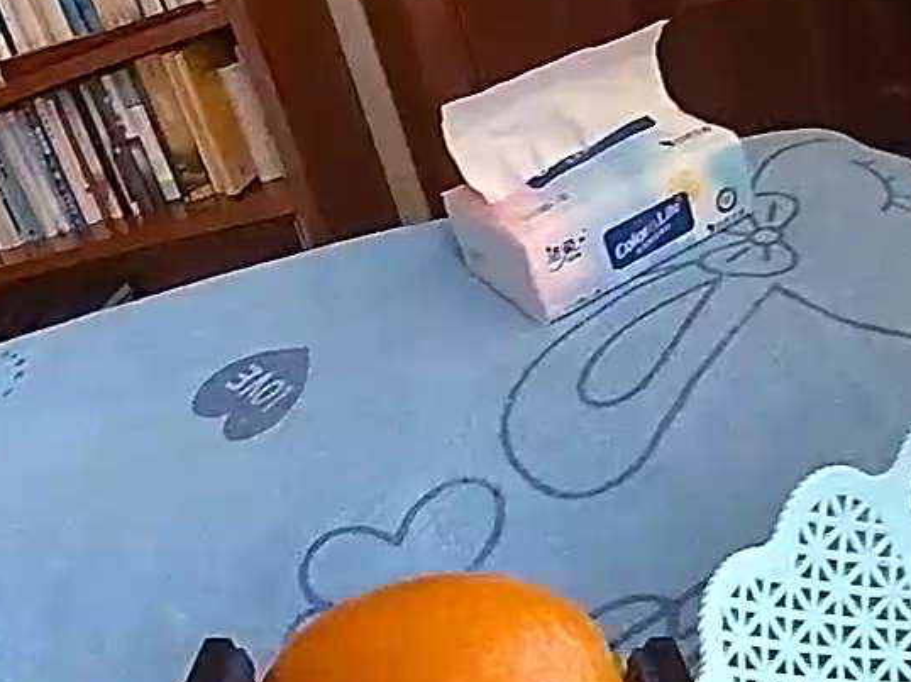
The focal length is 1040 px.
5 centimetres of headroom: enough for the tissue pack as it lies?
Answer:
no
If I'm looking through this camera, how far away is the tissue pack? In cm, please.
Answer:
47.5
